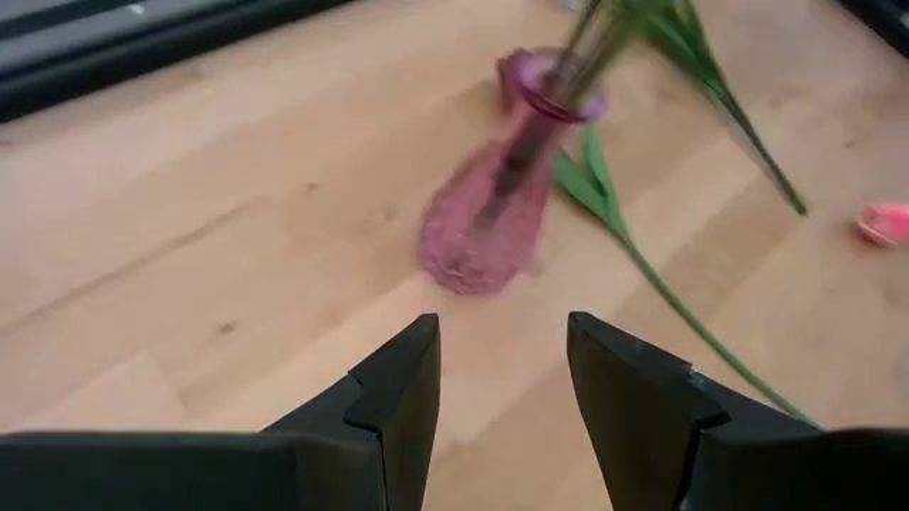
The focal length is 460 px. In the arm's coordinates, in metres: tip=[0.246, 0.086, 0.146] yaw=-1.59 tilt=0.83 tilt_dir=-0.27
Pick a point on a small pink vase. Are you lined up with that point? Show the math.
Small pink vase: at (490, 213)
Where the gripper would land if it went straight down: (402, 418)
Offset right in the image ~ 0.027 m
Offset up in the image ~ 0.088 m
Image right, in the arm's axes = (cos(yaw), sin(yaw)) = (cos(-1.59), sin(-1.59)) = (-0.019, -1.000)
Image up, in the arm's axes = (-sin(yaw), cos(yaw)) = (1.000, -0.019)
Move = offset right * image right + offset up * image up = 0.027 * (-0.019, -1.000) + 0.088 * (1.000, -0.019) = (0.087, -0.029) m
Target = tip + move = (0.246, 0.086) + (0.087, -0.029) = (0.333, 0.057) m
Distance to move = sqrt(0.087**2 + (-0.029)**2) = 0.092 m
Lined up (within 0.02 m)? 0.092 >= 0.02, so no
